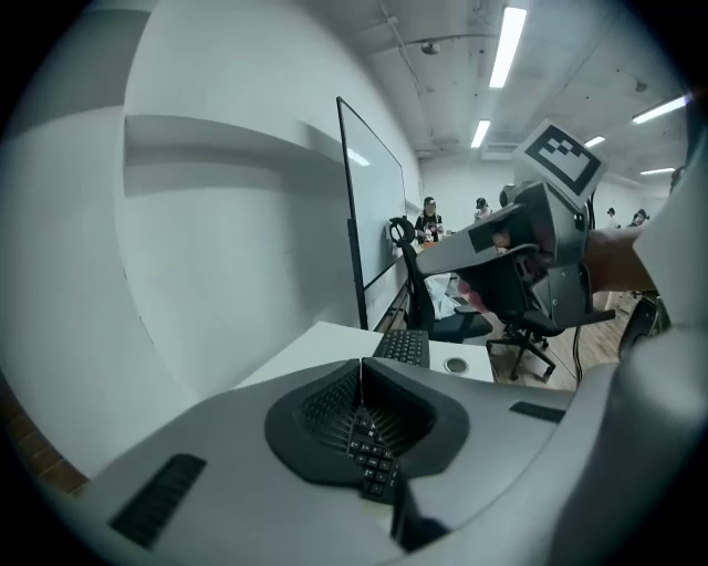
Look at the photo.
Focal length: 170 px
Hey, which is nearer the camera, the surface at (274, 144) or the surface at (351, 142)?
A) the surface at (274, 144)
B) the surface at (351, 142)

A

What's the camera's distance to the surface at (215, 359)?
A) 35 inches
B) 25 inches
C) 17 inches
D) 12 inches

C

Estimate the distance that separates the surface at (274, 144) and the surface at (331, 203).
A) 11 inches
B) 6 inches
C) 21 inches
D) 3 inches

C

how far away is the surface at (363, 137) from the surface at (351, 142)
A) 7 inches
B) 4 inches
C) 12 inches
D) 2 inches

A

